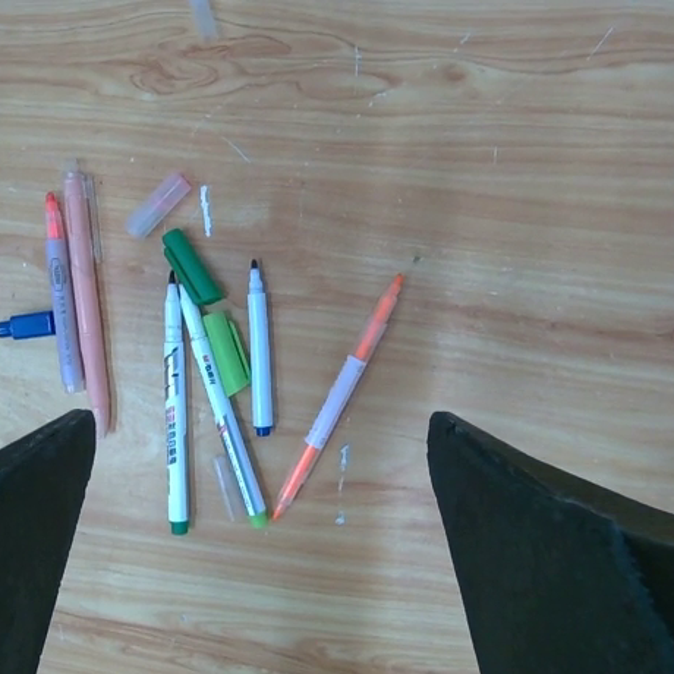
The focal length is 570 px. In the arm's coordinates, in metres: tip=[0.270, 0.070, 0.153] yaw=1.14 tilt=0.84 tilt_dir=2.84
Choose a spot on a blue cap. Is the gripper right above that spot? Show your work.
Blue cap: at (27, 324)
Going straight down, the gripper lands at: (291, 377)
Error right in the picture ≈ -0.137 m
Error up in the picture ≈ 0.026 m
Picture right, in the arm's axes = (cos(yaw), sin(yaw)) = (cos(1.14), sin(1.14)) = (0.418, 0.909)
Picture up, in the arm's axes = (-sin(yaw), cos(yaw)) = (-0.909, 0.418)
Move = error right · picture right + error up · picture up = -0.137 · (0.418, 0.909) + 0.026 · (-0.909, 0.418) = (-0.081, -0.114) m
Goal = tip + move = (0.270, 0.070) + (-0.081, -0.114) = (0.189, -0.044) m
Length of the move = √((-0.081)² + (-0.114)²) = 0.140 m
Lined up (within 0.02 m)? 0.140 ≥ 0.02, so no
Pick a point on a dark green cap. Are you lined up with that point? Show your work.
Dark green cap: at (191, 264)
Going straight down, the gripper lands at: (291, 377)
Error right in the picture ≈ -0.049 m
Error up in the picture ≈ 0.057 m
Picture right, in the arm's axes = (cos(yaw), sin(yaw)) = (cos(1.14), sin(1.14)) = (0.418, 0.909)
Picture up, in the arm's axes = (-sin(yaw), cos(yaw)) = (-0.909, 0.418)
Move = error right · picture right + error up · picture up = -0.049 · (0.418, 0.909) + 0.057 · (-0.909, 0.418) = (-0.072, -0.021) m
Goal = tip + move = (0.270, 0.070) + (-0.072, -0.021) = (0.198, 0.049) m
Length of the move = √((-0.072)² + (-0.021)²) = 0.075 m
Lined up (within 0.02 m)? 0.075 ≥ 0.02, so no
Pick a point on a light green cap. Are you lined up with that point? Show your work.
Light green cap: at (227, 350)
Going straight down, the gripper lands at: (291, 377)
Error right in the picture ≈ -0.031 m
Error up in the picture ≈ 0.013 m
Picture right, in the arm's axes = (cos(yaw), sin(yaw)) = (cos(1.14), sin(1.14)) = (0.418, 0.909)
Picture up, in the arm's axes = (-sin(yaw), cos(yaw)) = (-0.909, 0.418)
Move = error right · picture right + error up · picture up = -0.031 · (0.418, 0.909) + 0.013 · (-0.909, 0.418) = (-0.025, -0.023) m
Goal = tip + move = (0.270, 0.070) + (-0.025, -0.023) = (0.245, 0.047) m
Length of the move = √((-0.025)² + (-0.023)²) = 0.034 m
Lined up (within 0.02 m)? 0.034 ≥ 0.02, so no
